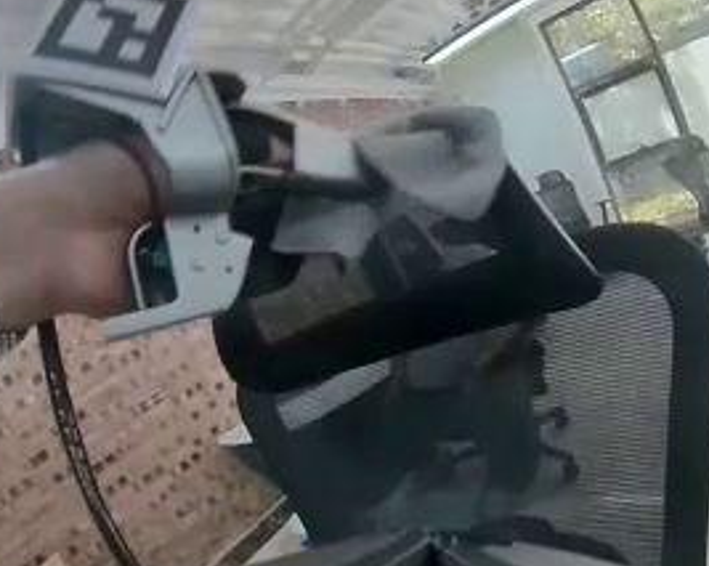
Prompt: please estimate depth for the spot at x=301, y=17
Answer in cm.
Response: 250.6

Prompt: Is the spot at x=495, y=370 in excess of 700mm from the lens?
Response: no

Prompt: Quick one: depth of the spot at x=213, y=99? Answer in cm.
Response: 17.2

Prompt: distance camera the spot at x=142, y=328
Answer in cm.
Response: 17.9

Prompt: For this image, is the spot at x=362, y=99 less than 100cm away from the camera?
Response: no

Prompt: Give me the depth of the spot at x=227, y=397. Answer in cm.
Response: 201.4

